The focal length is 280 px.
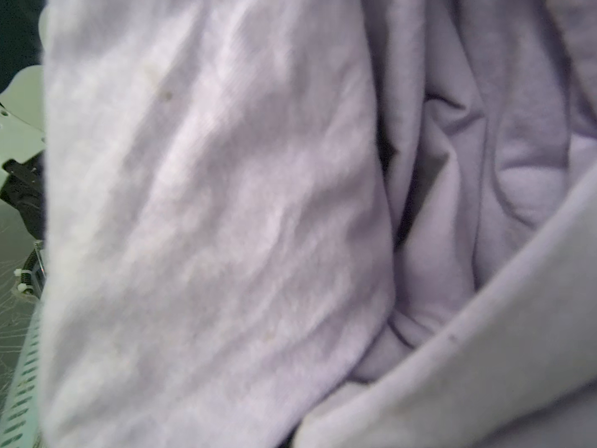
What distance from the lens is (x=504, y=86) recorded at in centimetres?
6.6

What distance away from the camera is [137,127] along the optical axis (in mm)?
52

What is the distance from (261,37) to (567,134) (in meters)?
0.074

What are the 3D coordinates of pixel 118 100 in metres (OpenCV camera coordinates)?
(-0.032, -0.020, 0.053)

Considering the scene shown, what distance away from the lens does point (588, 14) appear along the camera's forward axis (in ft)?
0.165

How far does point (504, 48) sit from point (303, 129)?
0.053 metres

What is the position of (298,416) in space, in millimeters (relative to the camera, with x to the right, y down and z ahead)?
(0, 39, 60)

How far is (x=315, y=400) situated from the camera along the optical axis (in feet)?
0.198

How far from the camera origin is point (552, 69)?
59mm

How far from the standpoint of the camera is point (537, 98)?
0.061m

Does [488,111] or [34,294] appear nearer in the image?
[488,111]

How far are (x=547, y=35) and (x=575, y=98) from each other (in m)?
0.014

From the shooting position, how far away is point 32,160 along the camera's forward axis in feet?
1.082

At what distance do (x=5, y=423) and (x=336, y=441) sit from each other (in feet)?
1.355

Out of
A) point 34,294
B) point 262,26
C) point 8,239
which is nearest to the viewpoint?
point 262,26

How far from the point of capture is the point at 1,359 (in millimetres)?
356

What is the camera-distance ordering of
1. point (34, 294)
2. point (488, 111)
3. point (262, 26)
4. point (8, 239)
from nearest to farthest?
point (262, 26), point (488, 111), point (34, 294), point (8, 239)

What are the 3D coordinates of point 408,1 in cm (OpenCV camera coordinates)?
(2.4, -4.4, 5.8)

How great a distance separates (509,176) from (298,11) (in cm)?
6.0

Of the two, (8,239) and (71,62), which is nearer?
(71,62)

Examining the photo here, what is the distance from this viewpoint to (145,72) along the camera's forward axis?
0.168ft

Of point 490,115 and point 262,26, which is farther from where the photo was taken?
point 490,115

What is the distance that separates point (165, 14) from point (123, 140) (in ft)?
0.071
